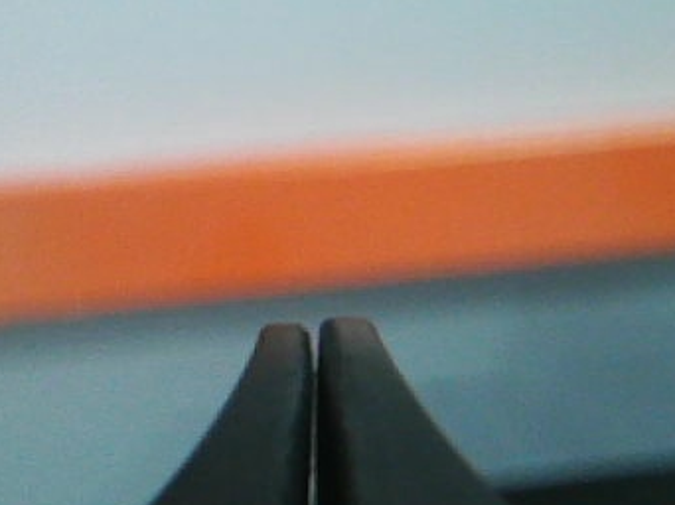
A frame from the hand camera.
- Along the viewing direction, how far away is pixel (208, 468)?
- 8.5 cm
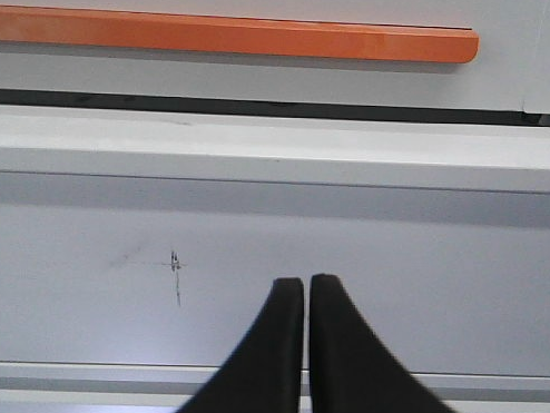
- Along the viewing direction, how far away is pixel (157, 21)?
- 36.6 cm
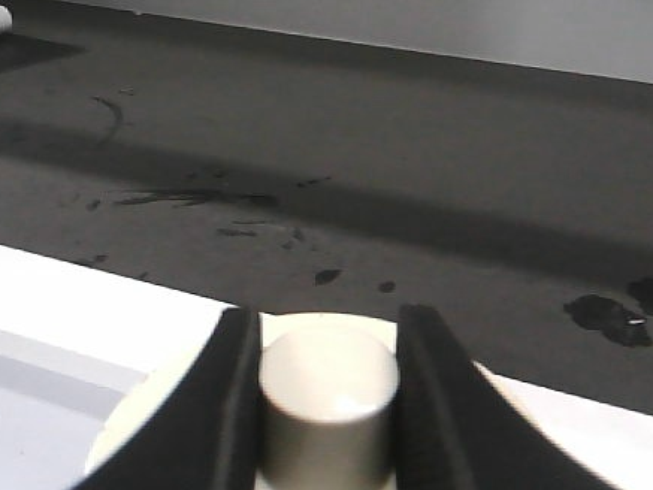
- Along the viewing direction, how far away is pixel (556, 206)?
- 60.7 cm
